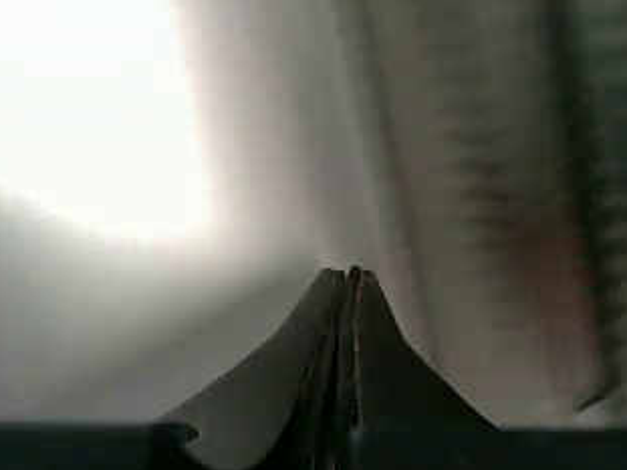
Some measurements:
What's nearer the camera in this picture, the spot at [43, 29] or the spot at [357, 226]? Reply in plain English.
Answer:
The spot at [43, 29], by the look of it.
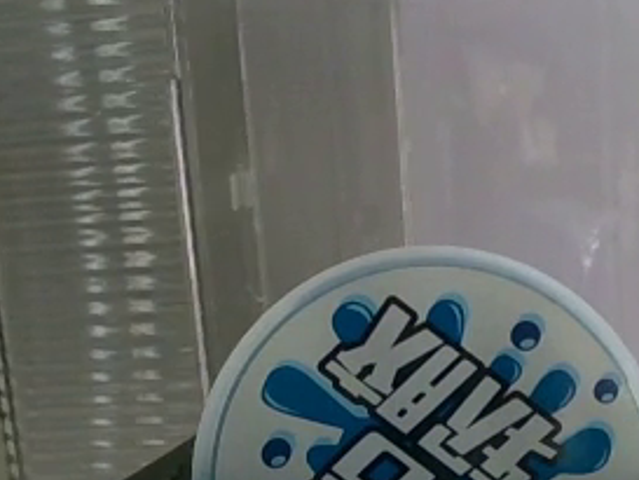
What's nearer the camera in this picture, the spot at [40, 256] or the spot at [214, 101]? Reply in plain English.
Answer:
The spot at [40, 256], by the look of it.
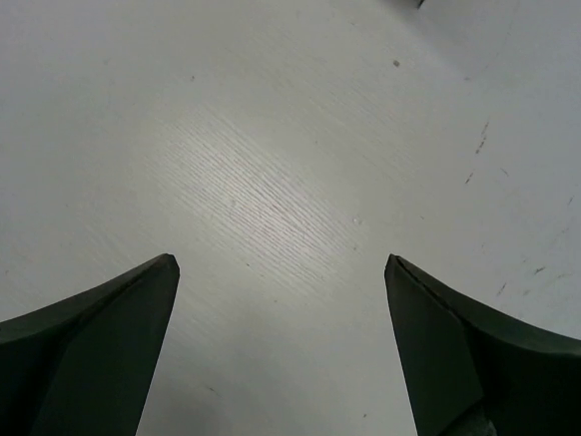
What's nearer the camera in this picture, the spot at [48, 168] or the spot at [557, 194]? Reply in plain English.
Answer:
The spot at [48, 168], by the look of it.
